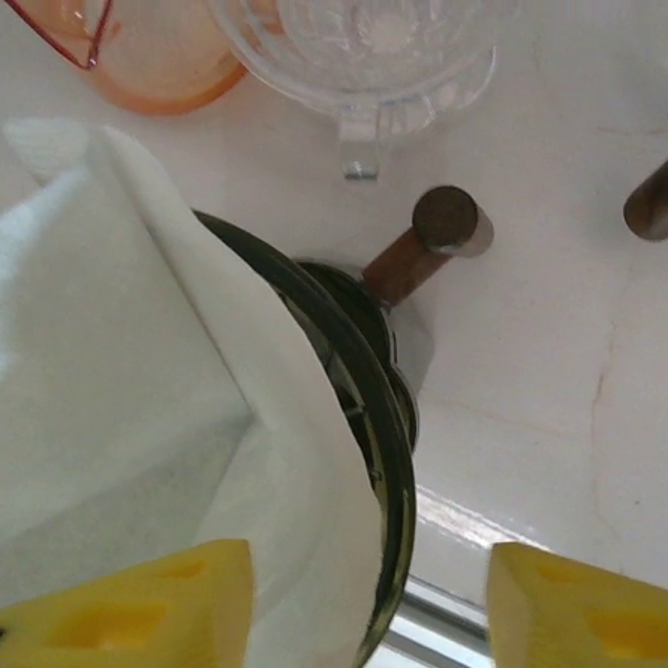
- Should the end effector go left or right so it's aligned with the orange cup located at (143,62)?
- Left, judging by the image.
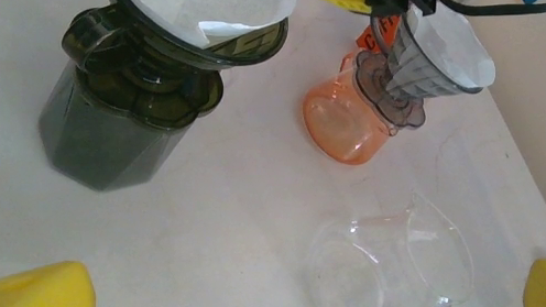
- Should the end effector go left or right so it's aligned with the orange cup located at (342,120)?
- Right, judging by the image.
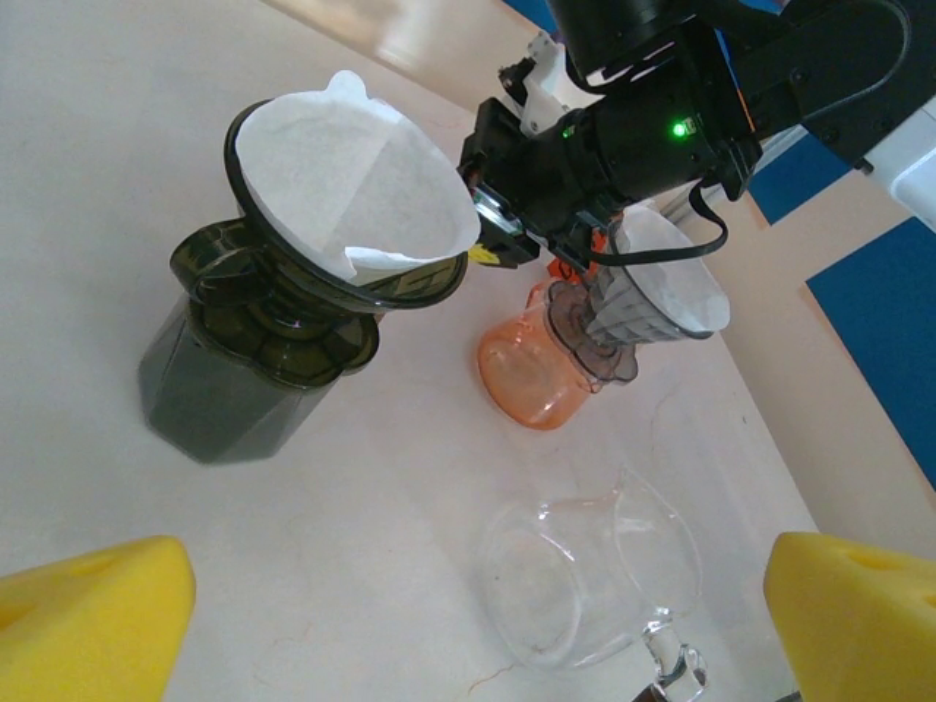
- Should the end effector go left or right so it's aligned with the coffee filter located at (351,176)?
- Left, judging by the image.
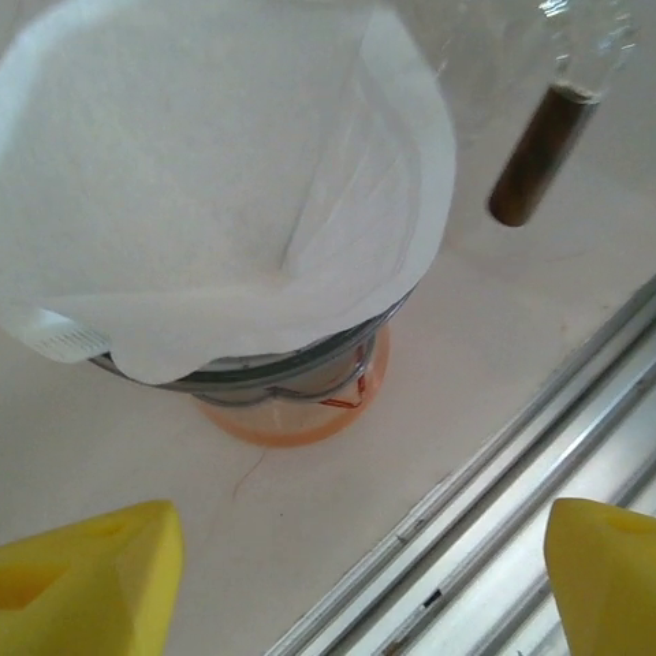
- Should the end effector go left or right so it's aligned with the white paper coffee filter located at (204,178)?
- Left, judging by the image.
